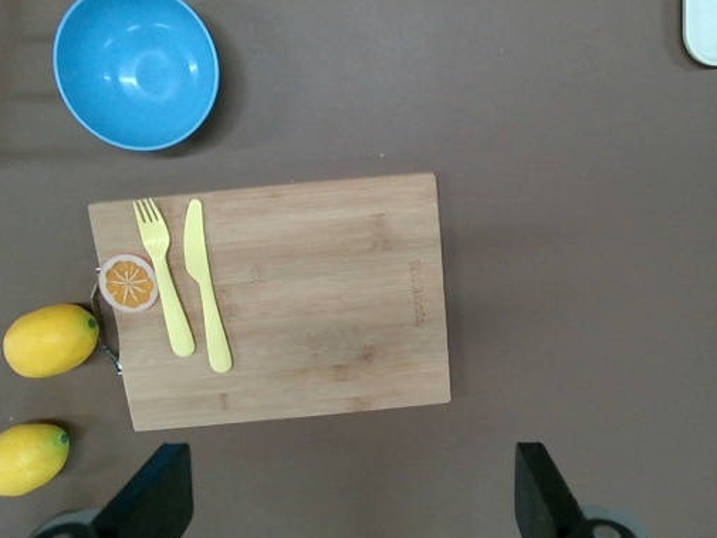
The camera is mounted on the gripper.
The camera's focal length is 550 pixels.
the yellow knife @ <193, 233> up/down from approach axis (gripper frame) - 0.04 m up
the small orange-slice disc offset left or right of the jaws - 0.24 m to the left
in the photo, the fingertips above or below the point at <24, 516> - above
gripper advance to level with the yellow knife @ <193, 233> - 0.36 m
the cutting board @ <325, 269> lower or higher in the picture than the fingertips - higher
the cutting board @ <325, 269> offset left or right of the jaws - 0.05 m to the left
